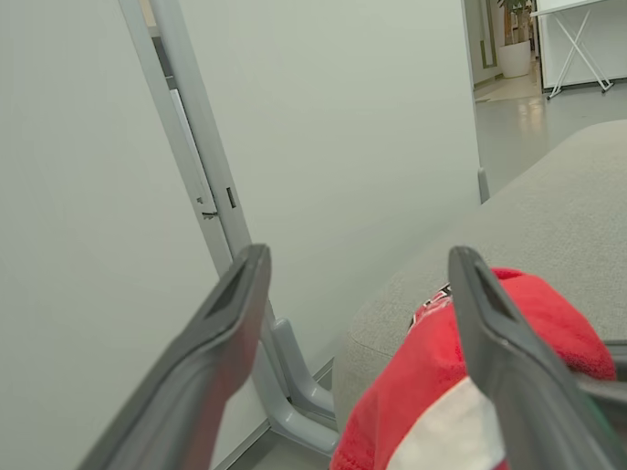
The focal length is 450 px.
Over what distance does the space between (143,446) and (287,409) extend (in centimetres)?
80.3

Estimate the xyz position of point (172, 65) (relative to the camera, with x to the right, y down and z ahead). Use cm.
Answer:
(-20.4, -24.8, 66.8)

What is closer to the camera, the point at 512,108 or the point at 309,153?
the point at 309,153

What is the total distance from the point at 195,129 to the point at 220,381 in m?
0.669

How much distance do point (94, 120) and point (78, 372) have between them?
1.070 ft

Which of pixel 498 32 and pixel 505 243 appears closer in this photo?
pixel 505 243

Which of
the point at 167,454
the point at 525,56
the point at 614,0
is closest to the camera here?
the point at 167,454

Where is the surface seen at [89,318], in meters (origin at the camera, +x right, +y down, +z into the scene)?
(-0.288, 0.109, 0.599)

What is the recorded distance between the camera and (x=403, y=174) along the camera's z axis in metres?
1.103

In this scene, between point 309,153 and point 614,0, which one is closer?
point 309,153

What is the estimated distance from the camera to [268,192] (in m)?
0.800

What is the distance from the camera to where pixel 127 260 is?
63.3 centimetres

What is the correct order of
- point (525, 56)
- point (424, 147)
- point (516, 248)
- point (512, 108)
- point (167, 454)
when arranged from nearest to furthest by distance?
1. point (167, 454)
2. point (516, 248)
3. point (424, 147)
4. point (512, 108)
5. point (525, 56)

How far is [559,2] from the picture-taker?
3197 mm

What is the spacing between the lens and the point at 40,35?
54.3 centimetres

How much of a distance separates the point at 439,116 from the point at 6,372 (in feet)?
3.590

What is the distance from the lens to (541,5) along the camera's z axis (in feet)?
10.676

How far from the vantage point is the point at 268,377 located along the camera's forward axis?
0.801m

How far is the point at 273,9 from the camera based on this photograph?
2.566ft

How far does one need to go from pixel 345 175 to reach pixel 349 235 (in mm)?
129

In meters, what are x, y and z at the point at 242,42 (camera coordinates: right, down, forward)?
(-0.115, -0.316, 0.743)

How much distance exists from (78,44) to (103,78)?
0.047 metres

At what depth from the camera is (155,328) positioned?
666mm
